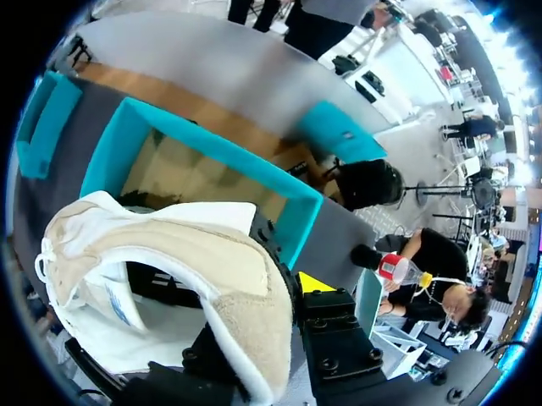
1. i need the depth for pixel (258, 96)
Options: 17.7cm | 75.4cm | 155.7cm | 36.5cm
75.4cm
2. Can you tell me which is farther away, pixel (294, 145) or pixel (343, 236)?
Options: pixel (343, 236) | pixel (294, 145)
pixel (294, 145)
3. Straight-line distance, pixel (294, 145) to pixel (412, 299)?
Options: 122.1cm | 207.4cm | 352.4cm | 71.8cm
122.1cm
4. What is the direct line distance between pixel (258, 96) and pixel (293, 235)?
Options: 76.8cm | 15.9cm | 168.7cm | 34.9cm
76.8cm
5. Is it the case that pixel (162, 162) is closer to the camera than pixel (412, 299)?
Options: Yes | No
Yes
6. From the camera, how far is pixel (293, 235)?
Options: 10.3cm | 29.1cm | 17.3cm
29.1cm
